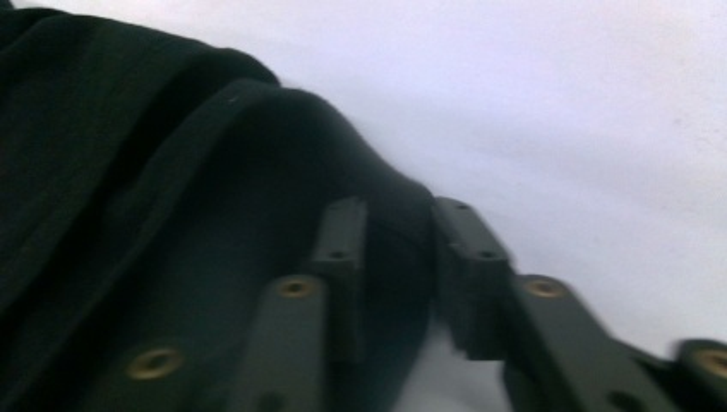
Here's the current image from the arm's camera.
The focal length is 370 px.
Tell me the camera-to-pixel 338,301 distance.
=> 0.074 meters.
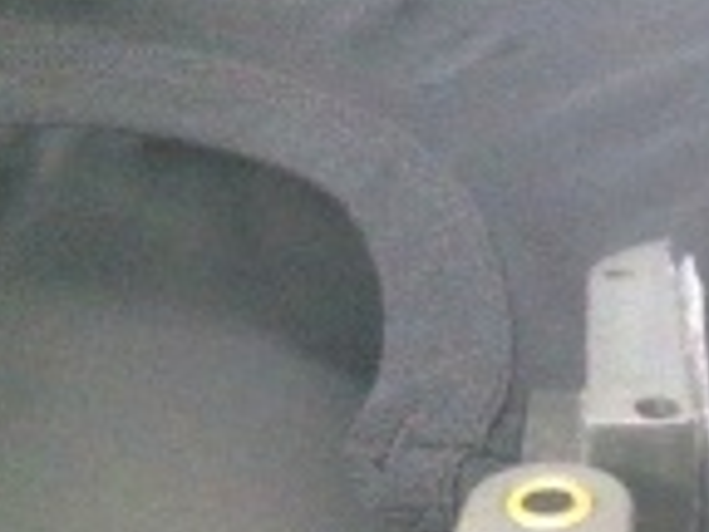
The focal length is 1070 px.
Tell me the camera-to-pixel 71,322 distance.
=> 0.226 meters.
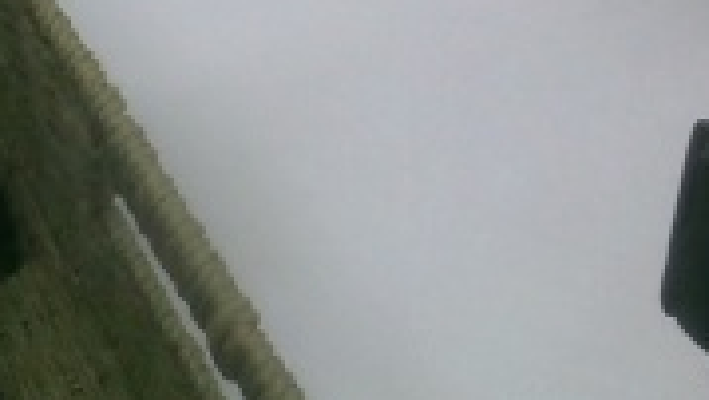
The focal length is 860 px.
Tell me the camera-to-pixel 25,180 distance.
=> 0.276 meters.
